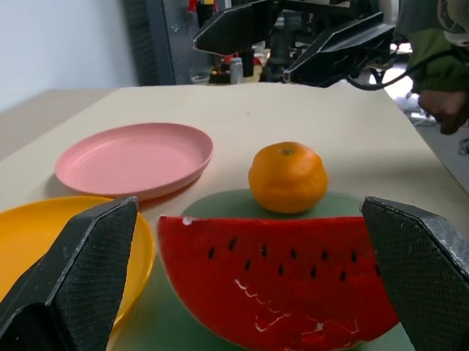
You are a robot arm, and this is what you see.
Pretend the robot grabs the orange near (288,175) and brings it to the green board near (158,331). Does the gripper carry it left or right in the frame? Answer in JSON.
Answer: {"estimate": "left"}
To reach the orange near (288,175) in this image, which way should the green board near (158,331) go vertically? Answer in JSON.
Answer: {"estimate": "up"}
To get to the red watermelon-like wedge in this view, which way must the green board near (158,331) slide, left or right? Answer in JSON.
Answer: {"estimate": "right"}
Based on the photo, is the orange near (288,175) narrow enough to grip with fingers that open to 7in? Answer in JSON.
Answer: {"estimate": true}
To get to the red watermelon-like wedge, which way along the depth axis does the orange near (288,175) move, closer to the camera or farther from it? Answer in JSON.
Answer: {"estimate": "closer"}
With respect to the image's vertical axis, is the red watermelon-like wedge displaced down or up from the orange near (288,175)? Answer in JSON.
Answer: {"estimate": "down"}
